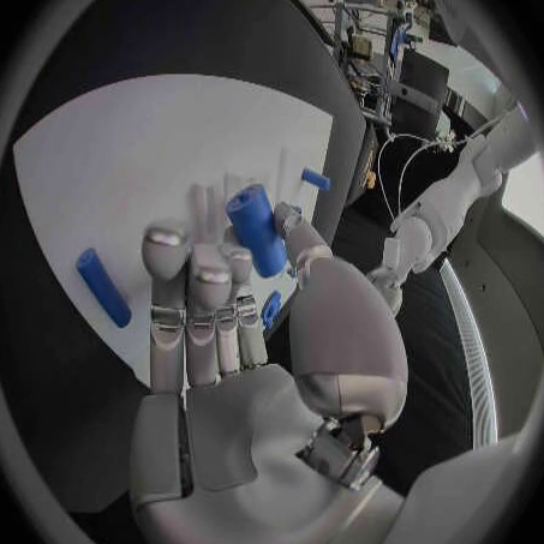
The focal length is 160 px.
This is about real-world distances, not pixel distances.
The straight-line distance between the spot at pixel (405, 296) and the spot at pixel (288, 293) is 1499 mm.
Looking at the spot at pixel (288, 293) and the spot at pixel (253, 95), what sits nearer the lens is the spot at pixel (253, 95).
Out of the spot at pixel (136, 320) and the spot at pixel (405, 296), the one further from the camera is the spot at pixel (405, 296).
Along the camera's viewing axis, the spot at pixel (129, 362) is 113 mm out.
